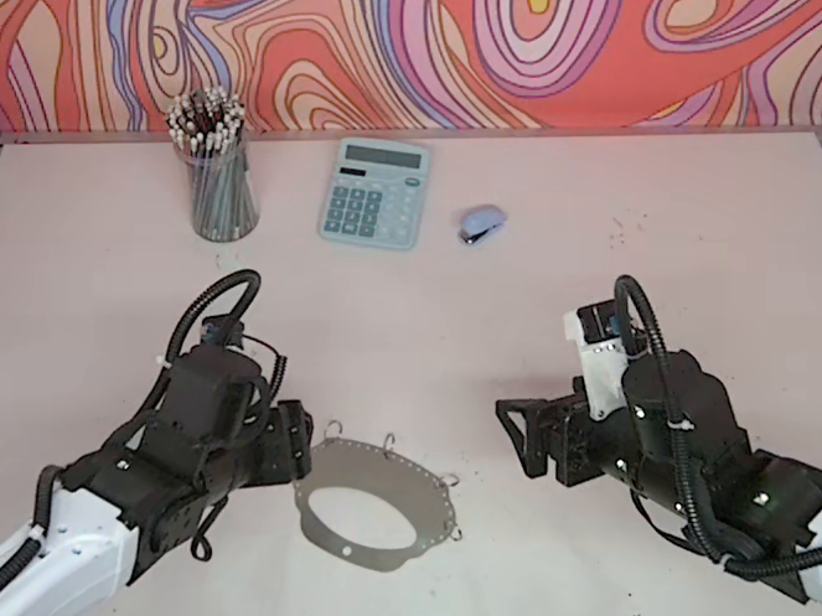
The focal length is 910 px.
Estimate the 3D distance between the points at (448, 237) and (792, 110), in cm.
55.0
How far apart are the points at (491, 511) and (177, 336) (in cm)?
41.4
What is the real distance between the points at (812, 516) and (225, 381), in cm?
40.4
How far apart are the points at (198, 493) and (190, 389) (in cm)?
7.2
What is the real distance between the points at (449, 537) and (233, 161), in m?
0.469
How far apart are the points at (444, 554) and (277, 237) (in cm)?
43.6
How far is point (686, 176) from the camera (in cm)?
122.0
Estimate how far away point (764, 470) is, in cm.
63.6
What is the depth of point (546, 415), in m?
0.743
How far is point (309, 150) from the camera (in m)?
1.277
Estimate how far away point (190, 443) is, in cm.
64.7
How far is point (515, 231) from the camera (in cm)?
113.8
